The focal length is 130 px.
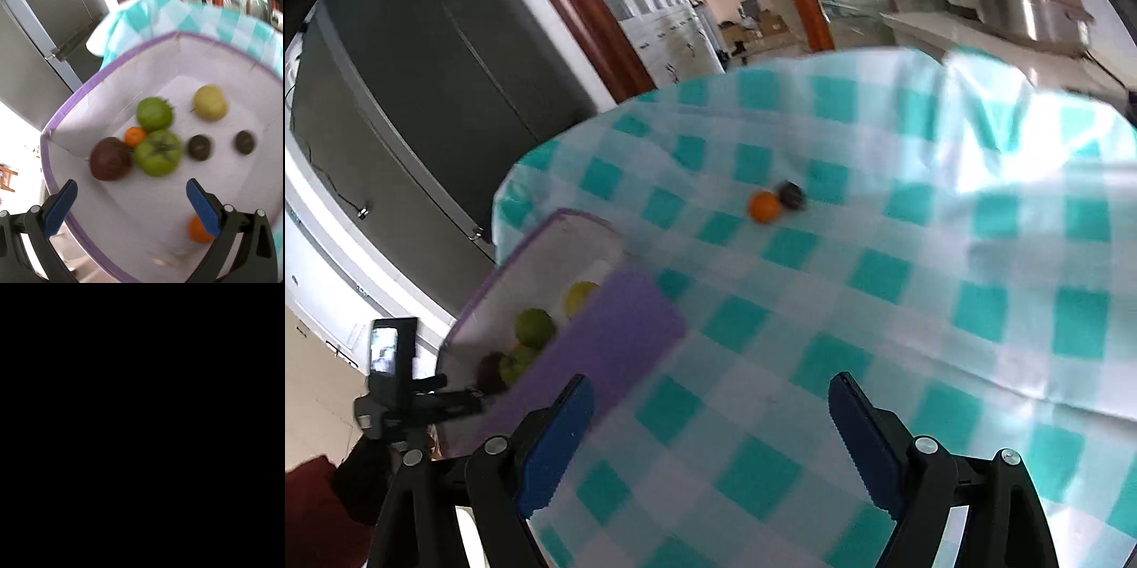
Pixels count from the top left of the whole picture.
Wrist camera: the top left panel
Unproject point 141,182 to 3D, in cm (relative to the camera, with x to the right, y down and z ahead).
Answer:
(0.1, 6.6, 21.0)

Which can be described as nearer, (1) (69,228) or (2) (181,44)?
(1) (69,228)

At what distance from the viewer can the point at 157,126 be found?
0.682 ft

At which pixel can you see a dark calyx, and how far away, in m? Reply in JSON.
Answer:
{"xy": [167, 147], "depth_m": 0.168}

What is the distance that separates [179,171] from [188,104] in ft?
0.448

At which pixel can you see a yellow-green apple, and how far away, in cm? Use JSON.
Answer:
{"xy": [210, 102], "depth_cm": 19.2}

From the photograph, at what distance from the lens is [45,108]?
0.582 meters

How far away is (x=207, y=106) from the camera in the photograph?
194mm

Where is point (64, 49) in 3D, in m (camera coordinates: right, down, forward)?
(-0.255, -0.322, 0.324)

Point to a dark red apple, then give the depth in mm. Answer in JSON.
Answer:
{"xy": [110, 161], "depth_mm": 177}

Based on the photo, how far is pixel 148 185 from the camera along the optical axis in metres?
0.206

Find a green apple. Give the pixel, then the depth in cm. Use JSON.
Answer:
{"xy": [154, 113], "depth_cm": 20.0}

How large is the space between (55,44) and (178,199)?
523 millimetres

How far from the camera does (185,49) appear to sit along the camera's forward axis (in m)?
0.219

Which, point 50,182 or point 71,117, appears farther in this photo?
point 71,117

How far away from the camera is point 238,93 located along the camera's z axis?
20.9 centimetres

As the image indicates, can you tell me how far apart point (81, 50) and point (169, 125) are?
50.1cm

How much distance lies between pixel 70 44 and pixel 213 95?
0.496 meters

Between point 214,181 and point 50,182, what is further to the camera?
point 214,181

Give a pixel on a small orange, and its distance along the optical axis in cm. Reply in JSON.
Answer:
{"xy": [135, 136], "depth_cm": 21.0}

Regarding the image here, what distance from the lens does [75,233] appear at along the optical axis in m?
0.083

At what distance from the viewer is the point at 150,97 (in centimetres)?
21.2
